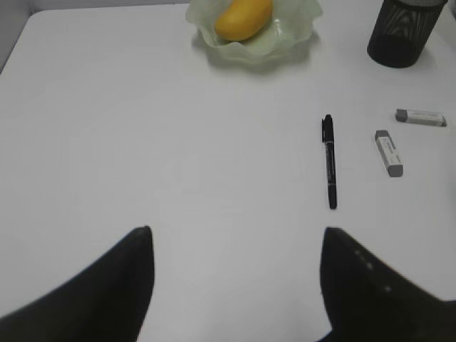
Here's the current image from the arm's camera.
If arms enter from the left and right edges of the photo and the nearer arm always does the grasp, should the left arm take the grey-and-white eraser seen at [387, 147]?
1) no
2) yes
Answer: 1
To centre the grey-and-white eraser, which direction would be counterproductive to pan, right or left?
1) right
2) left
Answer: 2
